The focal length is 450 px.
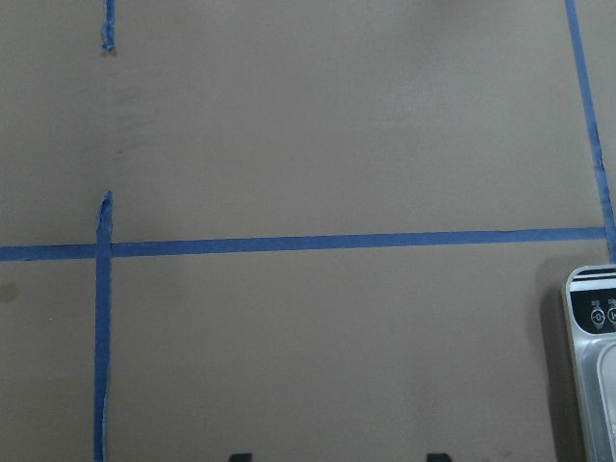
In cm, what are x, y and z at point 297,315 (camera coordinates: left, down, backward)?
(0.8, 5.9, -32.4)

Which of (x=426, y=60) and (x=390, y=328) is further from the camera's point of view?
(x=426, y=60)

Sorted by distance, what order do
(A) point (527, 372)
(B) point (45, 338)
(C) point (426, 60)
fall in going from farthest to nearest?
(C) point (426, 60) > (A) point (527, 372) > (B) point (45, 338)

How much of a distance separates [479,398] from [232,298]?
19.8cm

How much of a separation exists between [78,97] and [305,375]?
0.259 m

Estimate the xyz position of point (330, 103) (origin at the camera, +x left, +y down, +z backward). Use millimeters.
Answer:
(-18, -103, -354)

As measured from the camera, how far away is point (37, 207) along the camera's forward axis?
0.308 meters

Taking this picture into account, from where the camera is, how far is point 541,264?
36.0 centimetres

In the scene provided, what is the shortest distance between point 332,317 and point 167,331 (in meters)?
0.116

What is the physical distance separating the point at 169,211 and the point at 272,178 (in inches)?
3.09

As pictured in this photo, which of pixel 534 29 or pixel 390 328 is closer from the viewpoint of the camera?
pixel 390 328

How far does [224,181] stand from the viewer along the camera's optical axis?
331 mm

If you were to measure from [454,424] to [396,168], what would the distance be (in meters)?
0.197

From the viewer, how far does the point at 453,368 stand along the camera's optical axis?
0.335 metres

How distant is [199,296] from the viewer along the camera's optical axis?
315 millimetres

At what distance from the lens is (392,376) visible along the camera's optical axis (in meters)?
0.327

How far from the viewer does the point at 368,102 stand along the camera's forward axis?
36.0 cm

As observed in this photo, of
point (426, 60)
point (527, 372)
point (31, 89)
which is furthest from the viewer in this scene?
point (426, 60)

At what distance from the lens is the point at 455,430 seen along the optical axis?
1.075 feet

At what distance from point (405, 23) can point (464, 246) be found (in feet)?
0.634

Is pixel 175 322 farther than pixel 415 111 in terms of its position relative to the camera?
No

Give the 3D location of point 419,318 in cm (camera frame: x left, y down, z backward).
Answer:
(-8.3, 6.4, -33.7)

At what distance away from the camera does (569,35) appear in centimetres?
40.0
